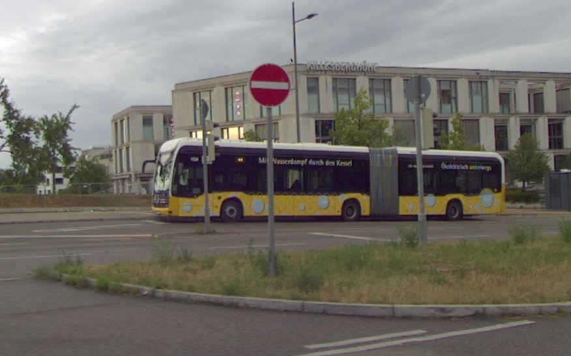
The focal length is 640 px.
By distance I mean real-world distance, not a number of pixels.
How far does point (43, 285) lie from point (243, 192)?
17.8m

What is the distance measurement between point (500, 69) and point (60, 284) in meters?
71.0

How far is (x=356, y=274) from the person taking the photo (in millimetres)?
9184

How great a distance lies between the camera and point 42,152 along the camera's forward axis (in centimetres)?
4050

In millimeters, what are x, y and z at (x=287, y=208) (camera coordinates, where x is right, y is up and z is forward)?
(15, -1268, 27888)

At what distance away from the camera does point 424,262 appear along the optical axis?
1037 cm

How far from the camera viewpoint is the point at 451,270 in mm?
9566

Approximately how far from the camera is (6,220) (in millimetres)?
23546

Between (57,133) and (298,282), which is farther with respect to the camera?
(57,133)

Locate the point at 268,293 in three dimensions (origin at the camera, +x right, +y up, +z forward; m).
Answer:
(-0.23, -1.42, 8.17)

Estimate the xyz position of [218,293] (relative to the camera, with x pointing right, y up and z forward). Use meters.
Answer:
(-0.85, -1.39, 7.94)

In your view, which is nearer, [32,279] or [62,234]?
[32,279]

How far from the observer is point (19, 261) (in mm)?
11765

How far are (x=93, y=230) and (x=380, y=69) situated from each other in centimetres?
5007

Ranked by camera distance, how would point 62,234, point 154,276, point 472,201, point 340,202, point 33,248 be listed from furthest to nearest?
point 472,201 → point 340,202 → point 62,234 → point 33,248 → point 154,276

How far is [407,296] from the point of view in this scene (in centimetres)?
771

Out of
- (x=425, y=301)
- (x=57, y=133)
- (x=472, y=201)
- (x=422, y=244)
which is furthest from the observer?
(x=57, y=133)

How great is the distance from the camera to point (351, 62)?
64.1 m

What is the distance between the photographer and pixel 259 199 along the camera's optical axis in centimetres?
2718

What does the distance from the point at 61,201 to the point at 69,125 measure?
947 cm

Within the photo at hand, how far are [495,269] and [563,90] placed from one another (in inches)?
3193

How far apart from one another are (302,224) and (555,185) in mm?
31429

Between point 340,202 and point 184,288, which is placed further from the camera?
point 340,202
